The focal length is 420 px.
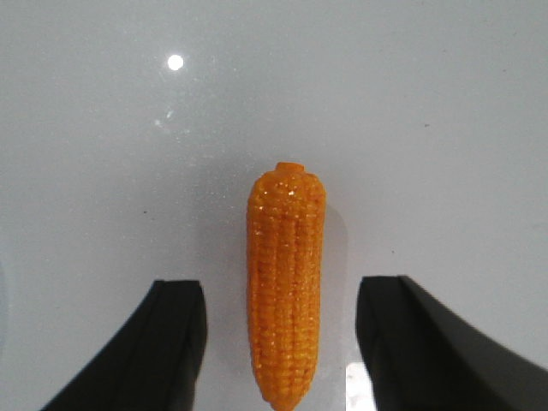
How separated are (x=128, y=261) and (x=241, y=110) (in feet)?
0.407

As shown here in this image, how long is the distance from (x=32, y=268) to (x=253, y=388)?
0.164 meters

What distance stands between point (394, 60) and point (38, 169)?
0.251 metres

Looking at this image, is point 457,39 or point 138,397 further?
point 457,39

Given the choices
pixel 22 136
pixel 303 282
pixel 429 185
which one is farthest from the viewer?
pixel 22 136

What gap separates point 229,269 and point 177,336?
182 millimetres

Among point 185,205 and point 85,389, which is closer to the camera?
point 85,389

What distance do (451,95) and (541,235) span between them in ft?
0.335

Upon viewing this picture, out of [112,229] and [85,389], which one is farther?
[112,229]

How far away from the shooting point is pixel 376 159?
0.272m

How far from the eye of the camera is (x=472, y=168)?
0.874 ft

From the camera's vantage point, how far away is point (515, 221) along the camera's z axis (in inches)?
10.22

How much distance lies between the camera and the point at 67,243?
0.920ft

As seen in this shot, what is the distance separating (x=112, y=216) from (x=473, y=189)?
232 mm

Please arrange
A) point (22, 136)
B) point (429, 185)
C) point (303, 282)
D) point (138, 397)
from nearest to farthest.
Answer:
point (138, 397), point (303, 282), point (429, 185), point (22, 136)

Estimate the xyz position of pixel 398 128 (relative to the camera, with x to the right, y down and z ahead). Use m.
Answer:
(0.082, -0.043, 0.274)

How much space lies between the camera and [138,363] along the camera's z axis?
8.1 centimetres

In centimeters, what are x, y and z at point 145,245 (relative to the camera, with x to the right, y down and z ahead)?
(-8.2, 3.2, 27.6)

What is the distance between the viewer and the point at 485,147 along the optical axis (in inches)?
10.53

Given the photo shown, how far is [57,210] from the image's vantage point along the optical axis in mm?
284

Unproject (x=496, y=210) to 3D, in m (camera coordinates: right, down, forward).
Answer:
(0.138, 0.009, 0.261)

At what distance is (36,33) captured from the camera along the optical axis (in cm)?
30.5

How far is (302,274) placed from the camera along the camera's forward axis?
0.747 feet
